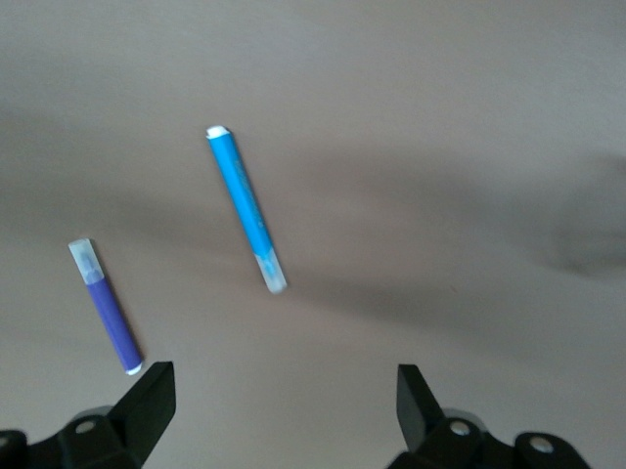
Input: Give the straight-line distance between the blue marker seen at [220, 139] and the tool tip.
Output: roughly 0.167 meters
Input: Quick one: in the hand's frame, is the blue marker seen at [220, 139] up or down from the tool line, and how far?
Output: 0.114 meters up
